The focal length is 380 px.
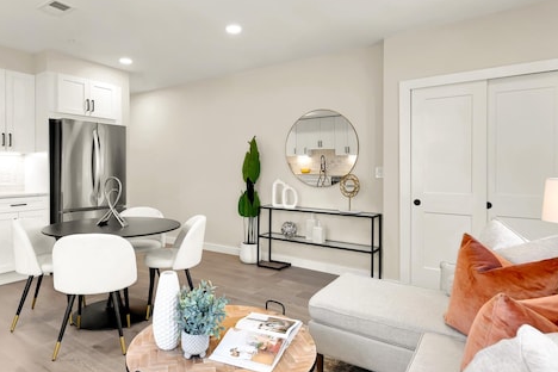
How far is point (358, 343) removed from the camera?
2.07 meters

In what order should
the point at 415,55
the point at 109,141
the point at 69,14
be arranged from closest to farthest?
1. the point at 69,14
2. the point at 415,55
3. the point at 109,141

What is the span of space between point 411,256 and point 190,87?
3.94 metres

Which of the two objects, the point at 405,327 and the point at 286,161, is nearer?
the point at 405,327

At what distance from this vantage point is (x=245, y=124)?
5207 mm

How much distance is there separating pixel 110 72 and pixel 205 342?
4.34 m

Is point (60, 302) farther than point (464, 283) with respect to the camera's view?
Yes

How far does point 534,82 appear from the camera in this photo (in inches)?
131

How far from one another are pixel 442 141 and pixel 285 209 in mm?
1868

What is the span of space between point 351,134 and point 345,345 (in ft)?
9.20

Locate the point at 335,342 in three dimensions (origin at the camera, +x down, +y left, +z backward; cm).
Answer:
(85, -30, -213)

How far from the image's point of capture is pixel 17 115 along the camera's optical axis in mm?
3968

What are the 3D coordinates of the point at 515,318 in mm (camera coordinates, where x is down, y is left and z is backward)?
(358, -635, -1107)

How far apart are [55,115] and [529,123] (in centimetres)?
475

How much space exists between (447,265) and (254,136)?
3.23m

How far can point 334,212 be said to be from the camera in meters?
4.31

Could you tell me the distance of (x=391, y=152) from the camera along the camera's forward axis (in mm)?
3972

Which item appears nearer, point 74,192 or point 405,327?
point 405,327

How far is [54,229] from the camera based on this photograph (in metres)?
2.75

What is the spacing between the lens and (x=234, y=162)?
5344 millimetres

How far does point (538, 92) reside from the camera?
3.33m

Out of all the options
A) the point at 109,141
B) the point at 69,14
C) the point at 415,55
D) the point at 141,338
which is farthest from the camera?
the point at 109,141

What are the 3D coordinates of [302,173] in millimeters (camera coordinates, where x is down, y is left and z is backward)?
(-162, -276, -4775)
